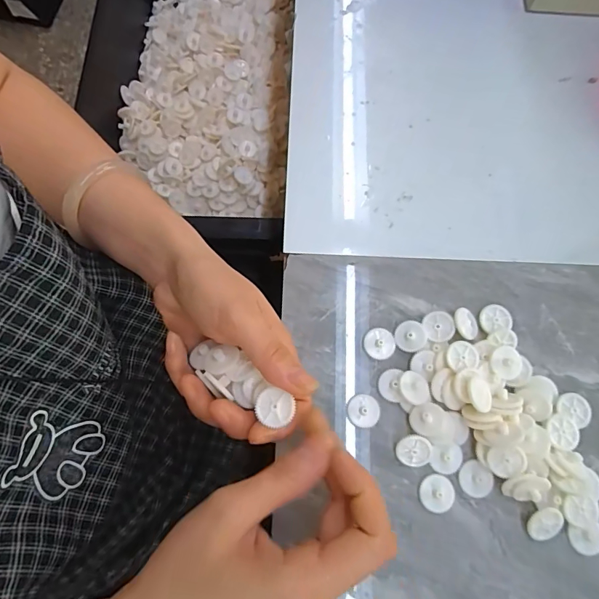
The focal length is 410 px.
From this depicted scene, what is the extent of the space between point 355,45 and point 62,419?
36.5cm

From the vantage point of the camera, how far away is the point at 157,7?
0.597 m

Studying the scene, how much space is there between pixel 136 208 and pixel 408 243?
0.193 metres

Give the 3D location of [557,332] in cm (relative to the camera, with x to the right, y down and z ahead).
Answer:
(18.2, 2.3, 28.5)

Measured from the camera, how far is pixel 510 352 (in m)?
0.268

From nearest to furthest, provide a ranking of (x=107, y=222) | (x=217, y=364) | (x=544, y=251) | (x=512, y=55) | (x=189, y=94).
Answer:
(x=217, y=364) → (x=107, y=222) → (x=544, y=251) → (x=512, y=55) → (x=189, y=94)

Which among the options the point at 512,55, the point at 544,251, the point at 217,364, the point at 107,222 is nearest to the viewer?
the point at 217,364

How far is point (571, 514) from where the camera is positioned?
24.6 cm

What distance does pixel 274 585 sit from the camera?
0.544 feet

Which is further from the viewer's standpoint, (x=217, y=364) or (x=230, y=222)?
(x=230, y=222)

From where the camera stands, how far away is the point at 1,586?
0.194m

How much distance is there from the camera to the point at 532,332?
0.934 feet

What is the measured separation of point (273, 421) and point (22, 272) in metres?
0.143

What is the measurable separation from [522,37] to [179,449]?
17.84 inches

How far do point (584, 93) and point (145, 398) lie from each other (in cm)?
44.6

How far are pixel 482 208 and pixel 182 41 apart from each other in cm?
46.3

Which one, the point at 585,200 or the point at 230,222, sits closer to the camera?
the point at 585,200

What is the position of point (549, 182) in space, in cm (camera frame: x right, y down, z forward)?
(19.5, -9.2, 31.6)

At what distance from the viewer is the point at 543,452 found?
24.8 centimetres

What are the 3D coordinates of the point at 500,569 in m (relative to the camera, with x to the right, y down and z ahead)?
(0.121, 0.162, 0.244)

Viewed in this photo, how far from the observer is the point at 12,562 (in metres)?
0.202

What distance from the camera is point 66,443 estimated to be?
0.242 meters

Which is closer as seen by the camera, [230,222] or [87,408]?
[87,408]
